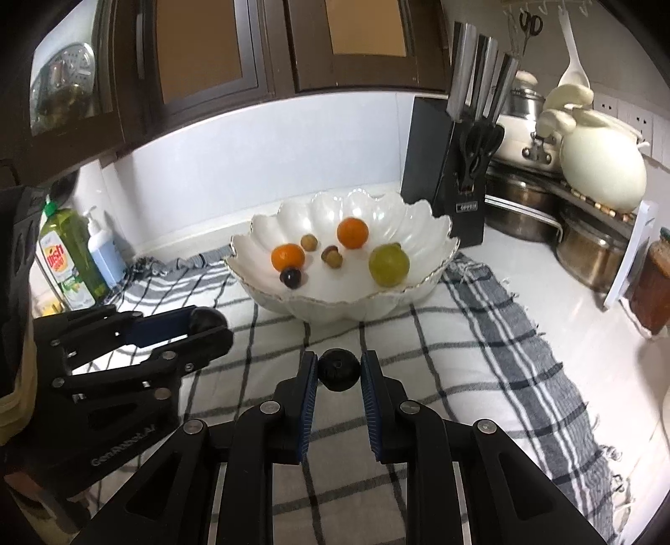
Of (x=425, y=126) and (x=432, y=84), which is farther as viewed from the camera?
(x=432, y=84)

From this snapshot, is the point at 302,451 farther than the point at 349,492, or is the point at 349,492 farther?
the point at 349,492

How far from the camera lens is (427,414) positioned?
0.074m

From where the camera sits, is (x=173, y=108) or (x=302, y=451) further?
(x=173, y=108)

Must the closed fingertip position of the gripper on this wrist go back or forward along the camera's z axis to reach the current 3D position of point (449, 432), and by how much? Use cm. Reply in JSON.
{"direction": "back", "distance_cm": 5.9}

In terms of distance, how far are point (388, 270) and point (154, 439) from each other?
0.263 metres

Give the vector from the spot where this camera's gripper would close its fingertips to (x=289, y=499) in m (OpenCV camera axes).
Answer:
(-0.037, 0.116, 0.010)

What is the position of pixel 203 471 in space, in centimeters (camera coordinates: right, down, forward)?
(-3.9, 5.2, 5.3)

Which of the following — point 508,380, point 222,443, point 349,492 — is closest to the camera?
point 222,443

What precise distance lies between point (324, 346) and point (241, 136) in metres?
0.373

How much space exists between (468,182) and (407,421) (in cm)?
35.4

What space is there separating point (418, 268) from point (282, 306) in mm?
171

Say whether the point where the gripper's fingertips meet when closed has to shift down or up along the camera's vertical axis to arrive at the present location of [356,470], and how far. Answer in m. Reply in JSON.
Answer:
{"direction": "down", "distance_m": 0.097}

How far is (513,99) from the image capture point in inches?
10.81

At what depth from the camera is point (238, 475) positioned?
0.049 metres

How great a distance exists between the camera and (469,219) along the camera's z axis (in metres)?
0.349

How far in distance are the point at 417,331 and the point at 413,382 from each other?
6.2 centimetres

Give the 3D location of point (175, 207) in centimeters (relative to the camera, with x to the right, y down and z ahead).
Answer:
(-31.3, -15.5, 40.5)

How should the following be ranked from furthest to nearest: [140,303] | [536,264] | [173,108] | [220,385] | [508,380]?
1. [173,108]
2. [140,303]
3. [536,264]
4. [220,385]
5. [508,380]

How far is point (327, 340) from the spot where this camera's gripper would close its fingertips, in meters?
0.133

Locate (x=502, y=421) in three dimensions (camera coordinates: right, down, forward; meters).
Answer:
(0.136, 0.111, 0.162)

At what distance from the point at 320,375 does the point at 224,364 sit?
17.2cm

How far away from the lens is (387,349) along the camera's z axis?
243 millimetres

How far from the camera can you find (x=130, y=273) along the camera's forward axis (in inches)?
15.61

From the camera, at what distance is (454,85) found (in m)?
0.210

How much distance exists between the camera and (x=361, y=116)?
0.393m

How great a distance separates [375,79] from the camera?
401 mm
